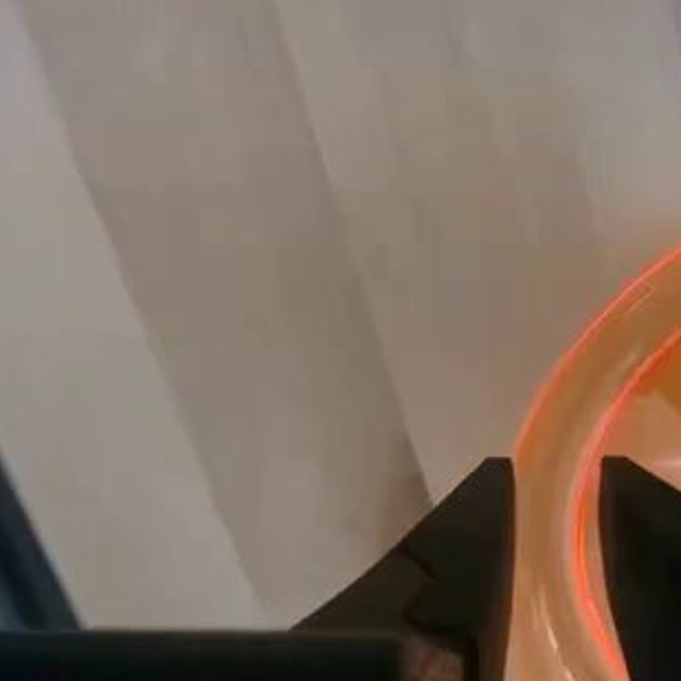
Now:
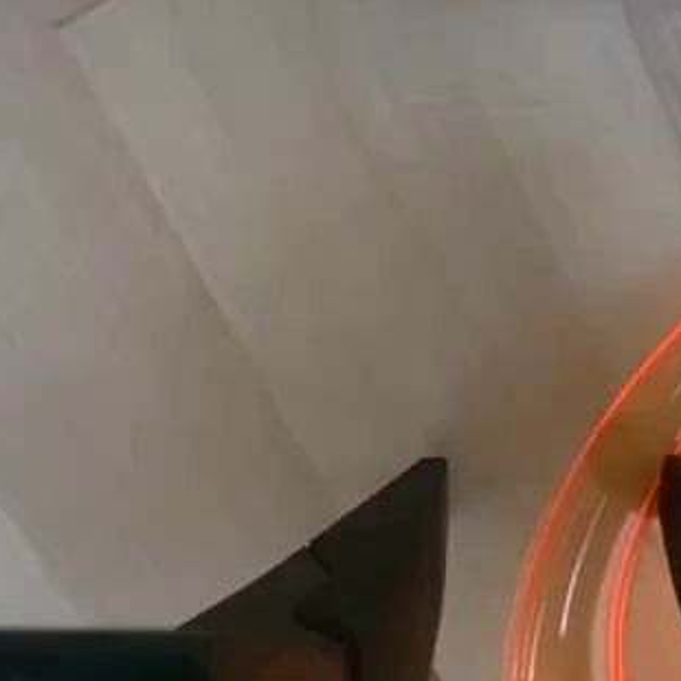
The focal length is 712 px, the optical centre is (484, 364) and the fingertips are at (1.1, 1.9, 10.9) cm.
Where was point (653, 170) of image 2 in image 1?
[671, 129]
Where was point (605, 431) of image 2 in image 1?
[591, 336]
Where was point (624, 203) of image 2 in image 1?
[645, 151]
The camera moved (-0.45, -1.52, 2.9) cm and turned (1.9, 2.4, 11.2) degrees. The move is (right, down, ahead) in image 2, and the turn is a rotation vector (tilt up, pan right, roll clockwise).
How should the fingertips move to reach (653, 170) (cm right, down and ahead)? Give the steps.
In image 1: (671, 129)
Lens distortion: small
With the camera's turn undone = (671, 129) rotated by (-1.9, -2.4, -11.2) degrees = (592, 128)
Disparity in x = 592 - 653 = -61 px
Pixels from centre = 592 - 484 = 108 px
Depth = (focal length × move right - pixels from centre × move ahead) / disparity = (712 × (-0.45) - 108 × 2.9) / (-61) = (-320.4 - 313.2) / (-61) = -633.6 / (-61) = 10.4 cm
Right of the camera = (x - centre x) × depth / focal length = (653 - 484) × 10.4 / 712 = 2.5 cm
Down from the camera = (y - centre y) × depth / focal length = (170 - 364) × 10.4 / 712 = -2.8 cm
Offset = (right, down, depth) - fingertips = (2.5, -2.8, 10.4) - (1.1, 1.9, 10.9) = (1.4, -4.7, -0.5) cm
Would the fingertips close on that exact spot? no
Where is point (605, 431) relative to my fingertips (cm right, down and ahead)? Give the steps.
In image 1: (591, 336)
Lens distortion: small
With the camera's turn undone = (591, 336) rotated by (-1.9, -2.4, -11.2) degrees = (556, 342)
Disparity in y = 342 - 431 = -89 px
Pixels from centre = 342 - 364 = -22 px
Depth = (focal length × move down - pixels from centre × move ahead) / disparity = (712 × (-1.52) - (-22) × 2.9) / (-89) = (-1082.24 - (-63.8)) / (-89) = -1018.44 / (-89) = 11.4 cm
Right of the camera = (x - centre x) × depth / focal length = (605 - 484) × 11.4 / 712 = 1.9 cm
Down from the camera = (y - centre y) × depth / focal length = (431 - 364) × 11.4 / 712 = 1.1 cm
Offset = (right, down, depth) - fingertips = (1.9, 1.1, 11.4) - (1.1, 1.9, 10.9) = (0.8, -0.8, 0.5) cm
Would the fingertips close on that exact spot? maybe
